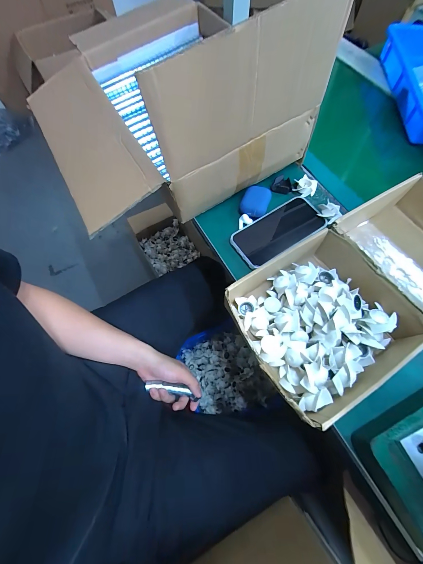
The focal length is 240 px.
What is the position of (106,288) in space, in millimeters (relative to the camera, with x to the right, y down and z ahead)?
(-600, 36, 1390)

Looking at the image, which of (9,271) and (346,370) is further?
(9,271)

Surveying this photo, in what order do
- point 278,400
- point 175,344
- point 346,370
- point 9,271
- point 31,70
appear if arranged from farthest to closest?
point 31,70 → point 278,400 → point 175,344 → point 9,271 → point 346,370

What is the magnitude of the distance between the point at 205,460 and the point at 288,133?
23.22 inches

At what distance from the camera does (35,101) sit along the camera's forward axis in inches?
18.95

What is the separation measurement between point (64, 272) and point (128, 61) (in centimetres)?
103.3

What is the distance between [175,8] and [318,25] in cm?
44.4

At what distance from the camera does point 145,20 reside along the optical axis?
21.40 inches

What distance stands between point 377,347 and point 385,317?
4.2 centimetres

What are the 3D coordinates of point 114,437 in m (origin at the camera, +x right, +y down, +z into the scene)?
(-0.146, 0.234, 0.366)

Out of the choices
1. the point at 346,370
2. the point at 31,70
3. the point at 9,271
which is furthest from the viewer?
the point at 31,70

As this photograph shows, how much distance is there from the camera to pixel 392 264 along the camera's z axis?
1.356 ft

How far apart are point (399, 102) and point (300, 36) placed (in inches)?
19.74

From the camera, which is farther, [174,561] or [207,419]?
[207,419]

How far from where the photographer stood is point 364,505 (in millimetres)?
406

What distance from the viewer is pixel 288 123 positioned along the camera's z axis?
1.241 ft

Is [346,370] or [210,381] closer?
[346,370]

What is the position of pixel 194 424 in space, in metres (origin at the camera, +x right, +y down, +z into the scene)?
(-0.034, 0.285, 0.486)

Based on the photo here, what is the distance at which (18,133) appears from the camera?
5.193 feet

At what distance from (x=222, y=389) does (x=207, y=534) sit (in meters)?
0.50

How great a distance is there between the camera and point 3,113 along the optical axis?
1.58 m

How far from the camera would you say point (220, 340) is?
97.0 centimetres

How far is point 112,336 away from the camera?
0.46 metres
